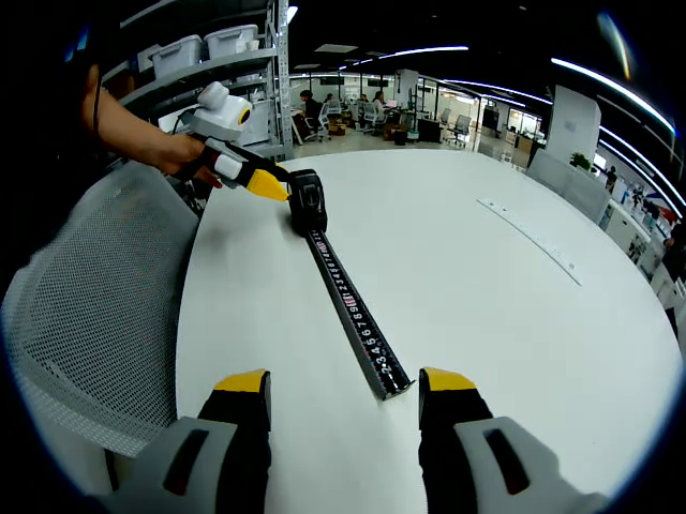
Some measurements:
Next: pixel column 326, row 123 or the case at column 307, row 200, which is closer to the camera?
The case at column 307, row 200.
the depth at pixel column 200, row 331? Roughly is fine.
202 millimeters.
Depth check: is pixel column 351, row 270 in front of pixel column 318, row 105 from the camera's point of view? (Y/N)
Y.
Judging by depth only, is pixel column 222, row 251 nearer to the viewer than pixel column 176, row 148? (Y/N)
N.
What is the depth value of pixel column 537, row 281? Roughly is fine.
254 millimeters.
